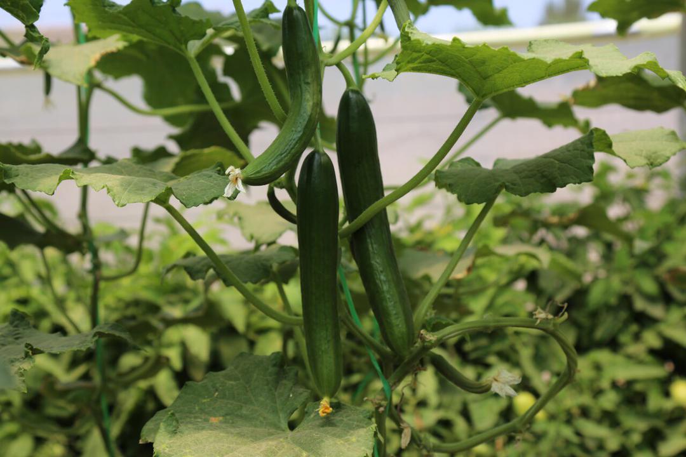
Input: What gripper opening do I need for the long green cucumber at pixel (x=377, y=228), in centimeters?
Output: 2.5
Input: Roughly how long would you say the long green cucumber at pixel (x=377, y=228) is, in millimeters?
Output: 171
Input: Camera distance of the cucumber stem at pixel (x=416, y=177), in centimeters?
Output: 65.9
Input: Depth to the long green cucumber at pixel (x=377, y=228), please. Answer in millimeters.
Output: 690
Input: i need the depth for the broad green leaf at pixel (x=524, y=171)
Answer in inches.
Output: 28.9
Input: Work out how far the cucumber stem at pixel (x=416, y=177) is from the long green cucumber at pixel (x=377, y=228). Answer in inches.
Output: 2.0
